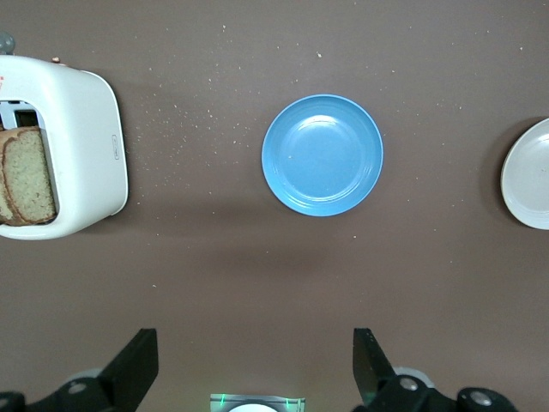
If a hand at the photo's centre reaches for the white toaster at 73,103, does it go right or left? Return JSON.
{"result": "left"}

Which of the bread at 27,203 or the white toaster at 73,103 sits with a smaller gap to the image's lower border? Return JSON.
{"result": "the bread"}

